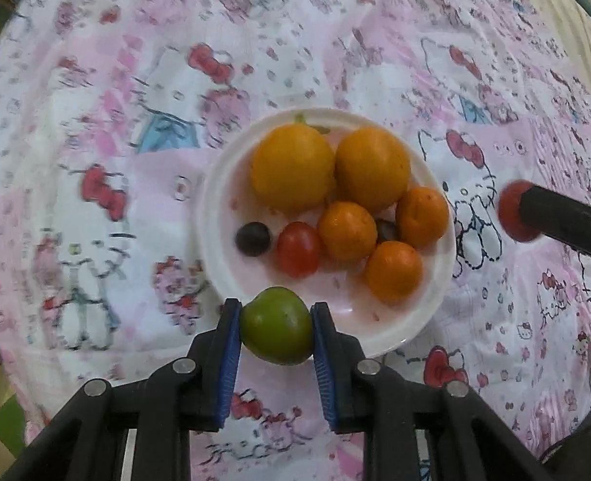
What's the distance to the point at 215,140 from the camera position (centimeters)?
roughly 22.7 cm
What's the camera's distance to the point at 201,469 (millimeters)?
roughly 155 mm
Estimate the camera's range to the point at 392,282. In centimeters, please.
roughly 19.3 cm
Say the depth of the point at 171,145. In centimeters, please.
roughly 21.1 cm
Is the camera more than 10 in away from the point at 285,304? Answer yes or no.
no
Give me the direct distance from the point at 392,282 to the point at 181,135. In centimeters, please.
roughly 19.4 cm
